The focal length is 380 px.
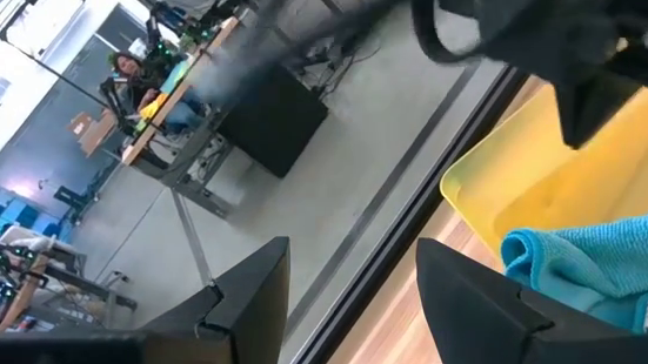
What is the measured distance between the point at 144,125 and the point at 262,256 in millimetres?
2794

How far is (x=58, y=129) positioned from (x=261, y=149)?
278.9cm

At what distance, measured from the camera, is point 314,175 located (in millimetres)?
2371

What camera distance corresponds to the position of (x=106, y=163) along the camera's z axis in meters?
4.119

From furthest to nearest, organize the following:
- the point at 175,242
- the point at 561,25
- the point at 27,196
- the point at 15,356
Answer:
the point at 27,196
the point at 175,242
the point at 561,25
the point at 15,356

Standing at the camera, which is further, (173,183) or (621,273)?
(173,183)

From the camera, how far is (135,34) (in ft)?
11.882

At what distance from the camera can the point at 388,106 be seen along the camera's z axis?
225.6 centimetres

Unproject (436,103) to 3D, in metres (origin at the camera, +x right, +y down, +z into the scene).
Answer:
(0.582, -0.403, 1.978)

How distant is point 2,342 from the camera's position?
0.111 ft

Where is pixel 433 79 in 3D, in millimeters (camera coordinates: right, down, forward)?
(603, -568, 2116)

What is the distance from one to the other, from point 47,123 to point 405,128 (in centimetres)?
373.7

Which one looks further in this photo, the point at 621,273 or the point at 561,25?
the point at 621,273

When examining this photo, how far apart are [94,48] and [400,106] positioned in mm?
3004

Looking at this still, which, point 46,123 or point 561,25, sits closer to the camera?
point 561,25

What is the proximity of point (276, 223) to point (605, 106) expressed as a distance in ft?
7.304

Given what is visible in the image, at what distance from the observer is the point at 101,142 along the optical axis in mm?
3938

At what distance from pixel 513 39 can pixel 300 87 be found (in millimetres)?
2416

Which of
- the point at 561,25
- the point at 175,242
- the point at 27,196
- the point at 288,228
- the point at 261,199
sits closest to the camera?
the point at 561,25

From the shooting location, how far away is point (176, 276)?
115.02 inches

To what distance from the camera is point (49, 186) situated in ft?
13.001

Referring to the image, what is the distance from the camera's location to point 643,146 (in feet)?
0.892

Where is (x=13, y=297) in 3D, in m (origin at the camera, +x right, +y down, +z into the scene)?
(-2.059, 0.768, 2.455)
